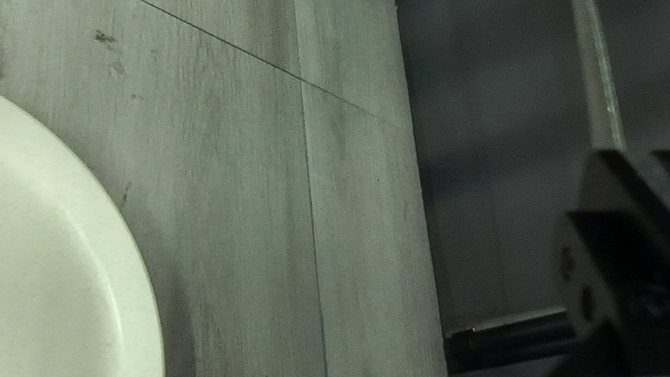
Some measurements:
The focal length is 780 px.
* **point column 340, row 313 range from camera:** 55.9 centimetres
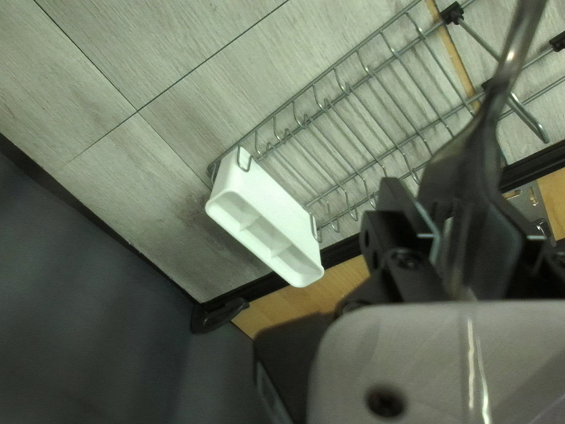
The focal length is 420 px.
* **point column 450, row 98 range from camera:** 45.7 centimetres
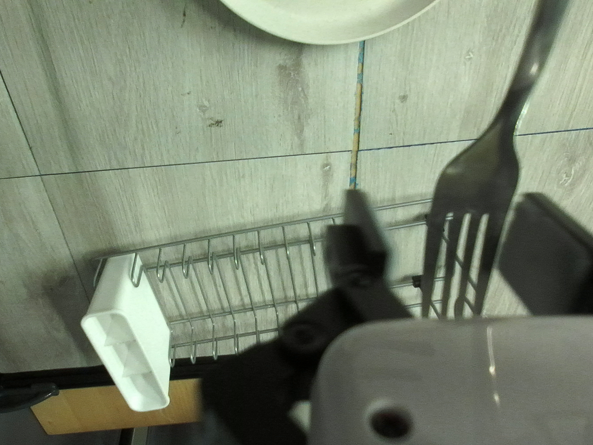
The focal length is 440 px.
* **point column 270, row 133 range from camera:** 42.4 centimetres
